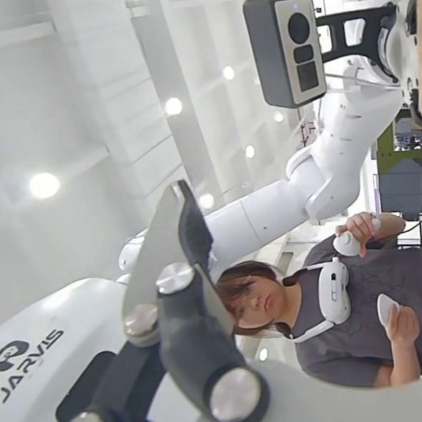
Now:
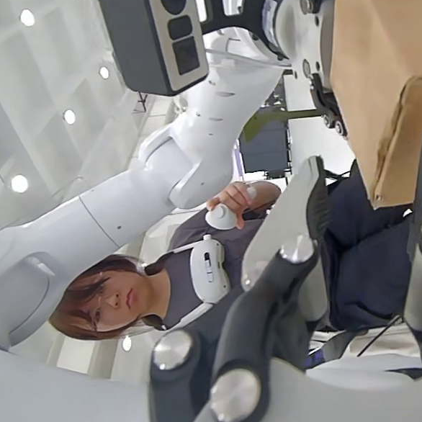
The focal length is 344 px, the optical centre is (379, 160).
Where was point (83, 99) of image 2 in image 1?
[261, 138]
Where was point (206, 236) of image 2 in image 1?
[334, 258]
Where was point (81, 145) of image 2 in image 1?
[255, 174]
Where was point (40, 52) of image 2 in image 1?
[236, 98]
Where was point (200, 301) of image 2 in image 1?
[323, 318]
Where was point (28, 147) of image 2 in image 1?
[218, 172]
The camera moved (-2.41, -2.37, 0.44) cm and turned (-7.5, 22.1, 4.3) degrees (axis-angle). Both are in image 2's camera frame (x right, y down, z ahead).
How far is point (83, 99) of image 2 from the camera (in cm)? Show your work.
In image 1: (261, 138)
Lens distortion: too large to triangulate
Depth ≈ 553.4 cm
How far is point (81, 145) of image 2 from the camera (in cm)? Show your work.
In image 1: (255, 174)
Lens distortion: too large to triangulate
Depth ≈ 542.5 cm
